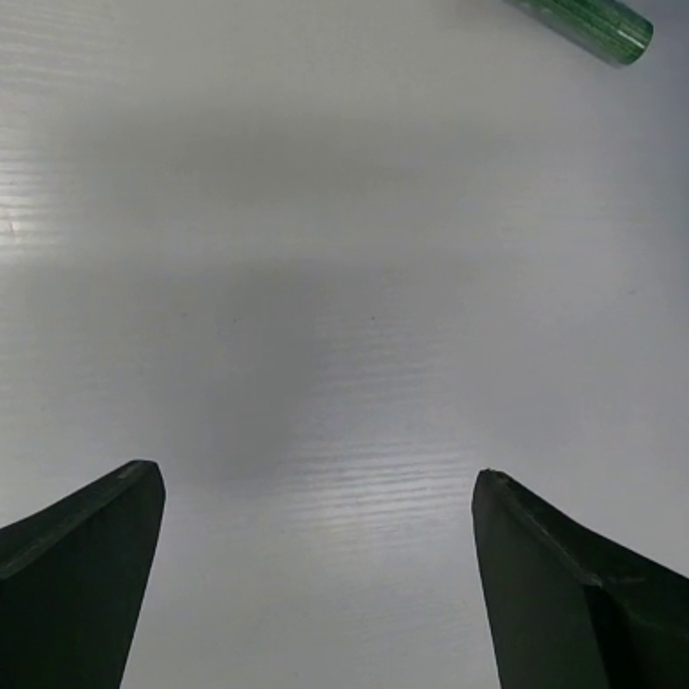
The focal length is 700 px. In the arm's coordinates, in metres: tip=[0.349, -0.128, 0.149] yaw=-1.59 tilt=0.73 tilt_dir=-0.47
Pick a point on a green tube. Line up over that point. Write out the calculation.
Green tube: at (604, 25)
Spot straight below the gripper: (199, 368)
Error right in the image: about 0.163 m
Error up in the image: about 0.135 m
Image right, in the arm's axes = (cos(yaw), sin(yaw)) = (cos(-1.59), sin(-1.59)) = (-0.019, -1.000)
Image up, in the arm's axes = (-sin(yaw), cos(yaw)) = (1.000, -0.019)
Move = error right * image right + error up * image up = 0.163 * (-0.019, -1.000) + 0.135 * (1.000, -0.019) = (0.132, -0.166) m
Goal = tip + move = (0.349, -0.128) + (0.132, -0.166) = (0.481, -0.294) m
Length of the move = sqrt(0.132^2 + (-0.166)^2) = 0.212 m
Lined up before moving (within 0.02 m)? 0.212 >= 0.02, so no
